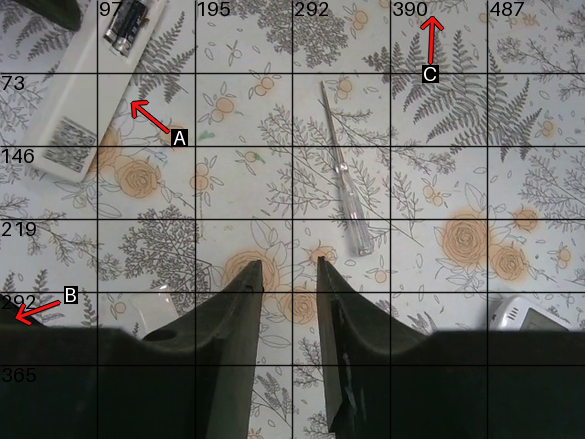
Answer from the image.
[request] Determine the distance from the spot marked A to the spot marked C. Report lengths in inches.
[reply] 9.7
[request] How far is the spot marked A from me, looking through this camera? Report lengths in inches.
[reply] 10.1
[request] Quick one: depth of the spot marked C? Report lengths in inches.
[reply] 11.6
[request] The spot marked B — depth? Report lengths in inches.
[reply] 9.3
